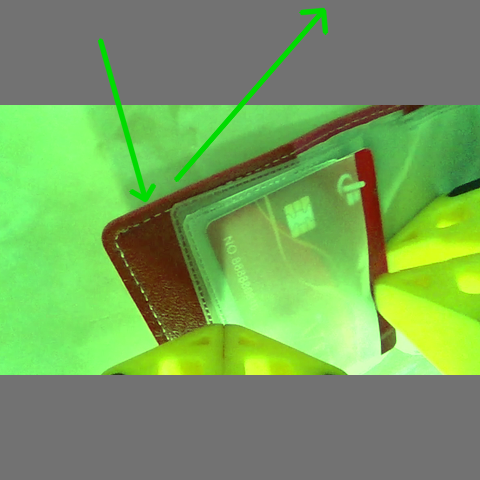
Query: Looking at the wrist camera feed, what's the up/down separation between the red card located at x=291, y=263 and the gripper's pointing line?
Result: up: 0.016m
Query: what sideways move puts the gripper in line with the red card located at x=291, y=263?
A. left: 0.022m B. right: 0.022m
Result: B. right: 0.022m
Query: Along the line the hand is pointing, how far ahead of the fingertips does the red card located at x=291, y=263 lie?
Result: 0.017m
